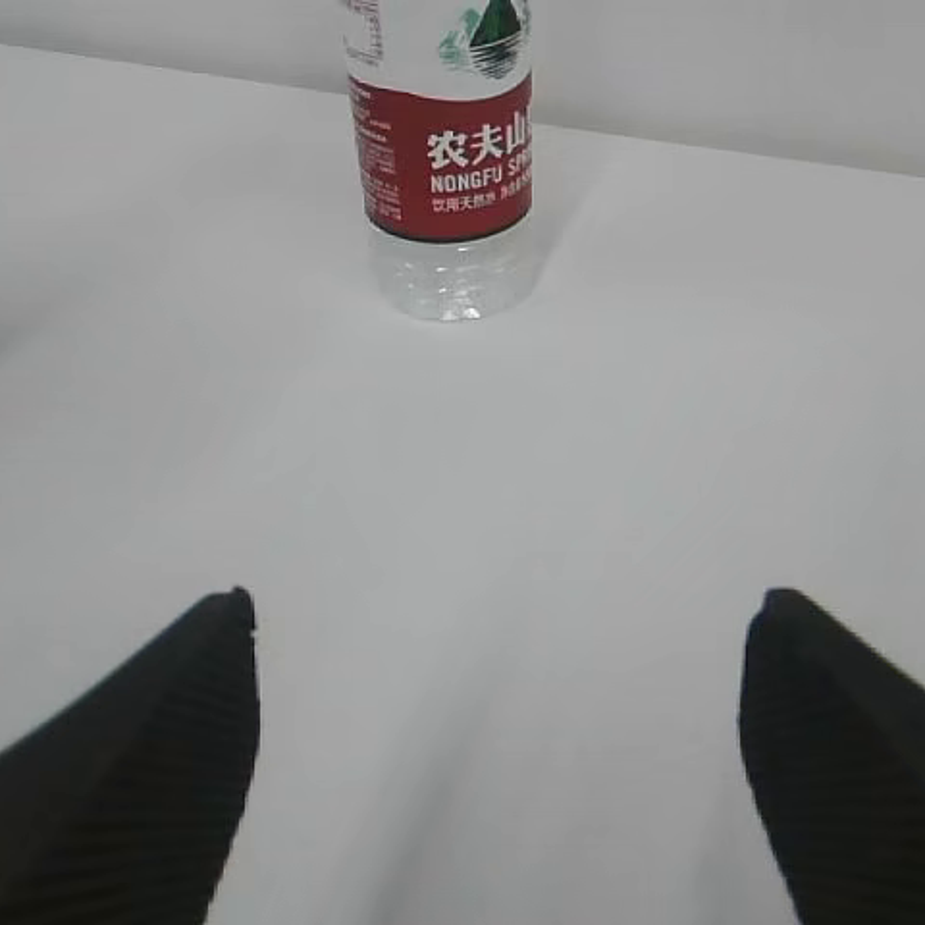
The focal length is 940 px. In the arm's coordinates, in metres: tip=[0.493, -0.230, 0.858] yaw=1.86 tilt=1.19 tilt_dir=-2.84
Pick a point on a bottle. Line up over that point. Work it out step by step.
Bottle: at (446, 174)
Spot straight below the gripper: (497, 896)
Error right in the image ≈ -0.015 m
Error up in the image ≈ 0.214 m
Image right, in the arm's axes = (cos(yaw), sin(yaw)) = (cos(1.86), sin(1.86)) = (-0.285, 0.958)
Image up, in the arm's axes = (-sin(yaw), cos(yaw)) = (-0.958, -0.285)
Move = error right · image right + error up · image up = -0.015 · (-0.285, 0.958) + 0.214 · (-0.958, -0.285) = (-0.201, -0.075) m
Goal = tip + move = (0.493, -0.230) + (-0.201, -0.075) = (0.292, -0.305) m
Length of the move = √((-0.201)² + (-0.075)²) = 0.215 m
Already lined up (within 0.02 m)? 0.215 ≥ 0.02, so no
